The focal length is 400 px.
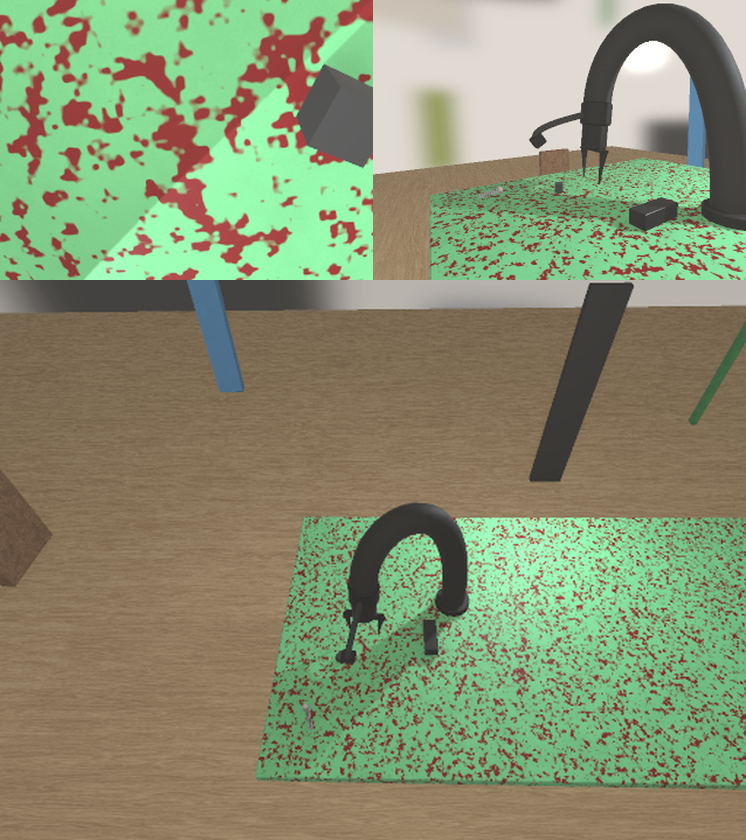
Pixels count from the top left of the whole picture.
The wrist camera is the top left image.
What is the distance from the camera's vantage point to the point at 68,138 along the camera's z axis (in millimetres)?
140

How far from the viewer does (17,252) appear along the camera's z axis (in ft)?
0.565

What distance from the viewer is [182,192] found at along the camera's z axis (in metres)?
0.148

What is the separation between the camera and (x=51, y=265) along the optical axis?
0.174 m

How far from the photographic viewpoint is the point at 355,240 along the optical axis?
0.508ft

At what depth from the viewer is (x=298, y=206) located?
0.148 meters

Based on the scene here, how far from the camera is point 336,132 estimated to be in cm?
10.9
